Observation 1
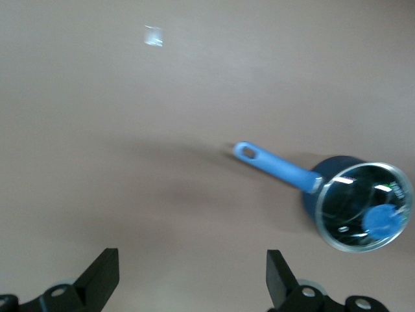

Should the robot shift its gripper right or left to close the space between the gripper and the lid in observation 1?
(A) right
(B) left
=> A
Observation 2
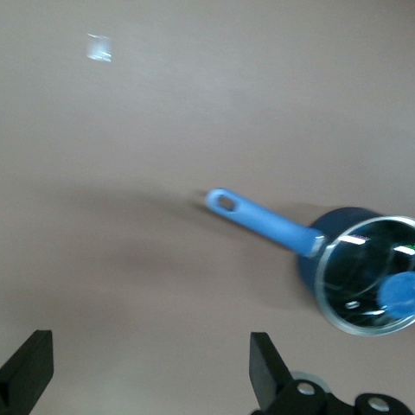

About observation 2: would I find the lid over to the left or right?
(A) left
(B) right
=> B
